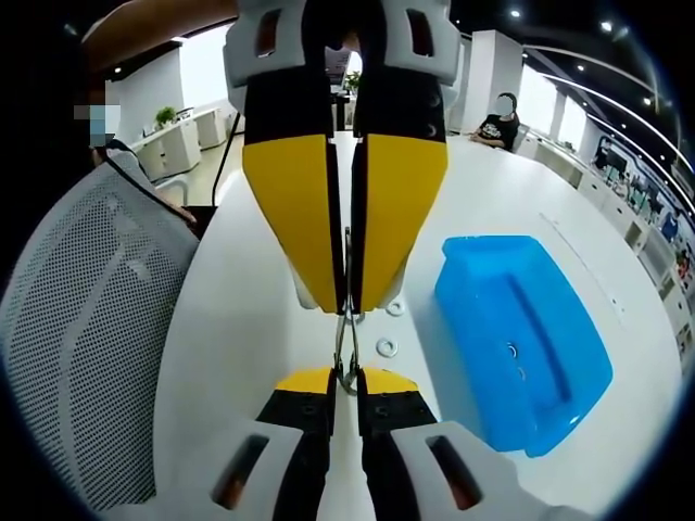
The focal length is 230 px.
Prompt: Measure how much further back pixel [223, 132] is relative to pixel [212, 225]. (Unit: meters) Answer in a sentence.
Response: The additional distance from the camera to pixel [223, 132], beyond pixel [212, 225], is 2.883 m.

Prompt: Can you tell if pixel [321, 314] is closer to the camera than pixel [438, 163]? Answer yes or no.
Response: No.

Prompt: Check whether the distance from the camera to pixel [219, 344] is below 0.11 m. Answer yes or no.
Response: No.

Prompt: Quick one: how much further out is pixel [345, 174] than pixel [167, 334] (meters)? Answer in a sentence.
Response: The front-to-back separation from pixel [167, 334] back to pixel [345, 174] is 0.215 m.

